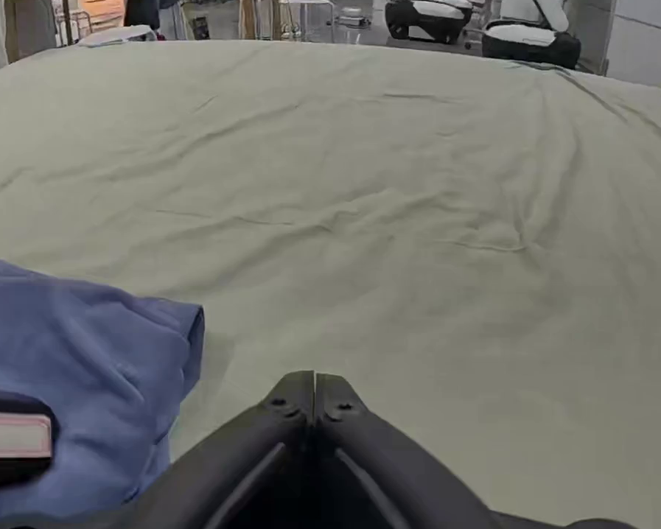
Question: Who's closer to the camera, the surface at (215,104) or the surface at (327,249)?
Answer: the surface at (327,249)

Question: Length of the straight line joining the surface at (123,96) and the surface at (305,259)?
Answer: 0.536 m

Question: Determine the distance from the surface at (323,8) to the surface at (215,104).
Answer: 1.983 m

Question: Report the point-to-point distance between the surface at (338,304) and the surface at (228,257).
Answer: 0.098 m

Question: which is deeper the surface at (228,257) or the surface at (123,96)
Answer: the surface at (123,96)

